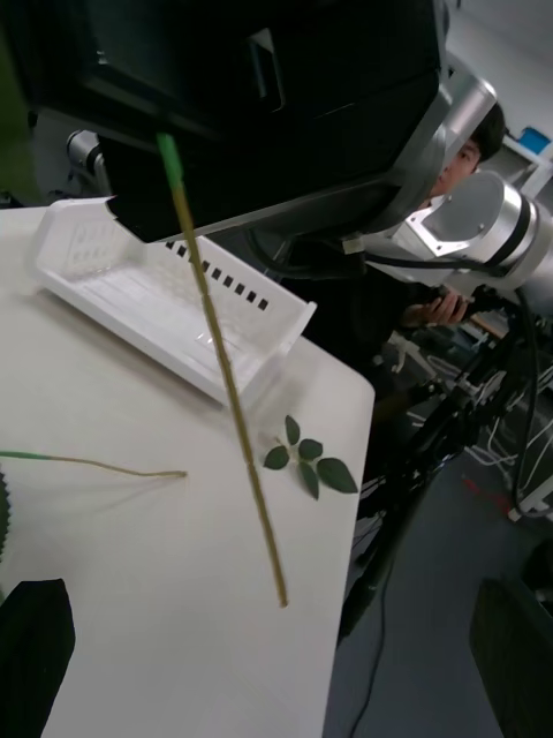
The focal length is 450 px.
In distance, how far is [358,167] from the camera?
12.0 cm

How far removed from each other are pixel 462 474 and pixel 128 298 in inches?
93.24

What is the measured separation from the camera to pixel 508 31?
430.9cm

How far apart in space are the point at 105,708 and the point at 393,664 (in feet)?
4.38

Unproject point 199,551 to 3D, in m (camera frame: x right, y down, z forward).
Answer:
(-0.070, 0.174, 0.428)

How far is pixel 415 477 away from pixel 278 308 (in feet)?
1.53

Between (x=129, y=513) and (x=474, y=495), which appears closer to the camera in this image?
(x=129, y=513)

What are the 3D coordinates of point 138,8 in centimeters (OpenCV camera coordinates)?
(-2.7, -7.3, 9.1)

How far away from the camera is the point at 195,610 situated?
14.98 inches

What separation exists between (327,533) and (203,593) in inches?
7.48

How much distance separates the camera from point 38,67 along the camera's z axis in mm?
81

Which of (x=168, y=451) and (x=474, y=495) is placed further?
(x=474, y=495)

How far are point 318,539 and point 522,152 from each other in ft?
17.67

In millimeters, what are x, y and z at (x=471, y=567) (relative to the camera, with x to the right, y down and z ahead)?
(843, 848, 1910)

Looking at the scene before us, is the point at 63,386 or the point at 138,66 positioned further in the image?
the point at 63,386

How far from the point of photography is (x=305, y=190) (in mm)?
129

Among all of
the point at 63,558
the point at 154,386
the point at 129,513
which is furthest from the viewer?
the point at 154,386

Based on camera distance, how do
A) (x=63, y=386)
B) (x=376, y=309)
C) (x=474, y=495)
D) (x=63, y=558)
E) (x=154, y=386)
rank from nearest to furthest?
(x=63, y=558), (x=63, y=386), (x=154, y=386), (x=376, y=309), (x=474, y=495)

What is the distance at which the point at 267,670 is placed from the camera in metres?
0.37

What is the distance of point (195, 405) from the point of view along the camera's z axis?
59.9cm

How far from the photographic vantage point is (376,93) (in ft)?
0.37

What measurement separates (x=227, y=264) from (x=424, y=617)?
1.43 metres

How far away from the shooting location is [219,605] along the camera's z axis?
15.55 inches
